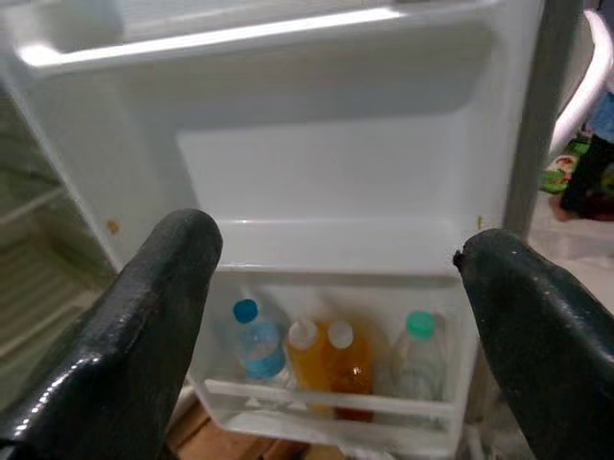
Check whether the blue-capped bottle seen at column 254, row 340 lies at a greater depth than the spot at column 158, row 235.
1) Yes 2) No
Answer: 1
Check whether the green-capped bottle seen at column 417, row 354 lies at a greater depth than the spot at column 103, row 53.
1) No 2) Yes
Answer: 2
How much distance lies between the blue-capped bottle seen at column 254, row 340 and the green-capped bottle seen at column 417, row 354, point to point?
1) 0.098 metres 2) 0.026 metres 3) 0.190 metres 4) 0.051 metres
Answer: 3
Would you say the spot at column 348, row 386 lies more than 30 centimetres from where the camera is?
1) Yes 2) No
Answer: 1
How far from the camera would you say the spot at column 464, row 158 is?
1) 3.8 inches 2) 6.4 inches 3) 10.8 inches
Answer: 3
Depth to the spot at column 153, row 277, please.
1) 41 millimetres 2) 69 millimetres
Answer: 2
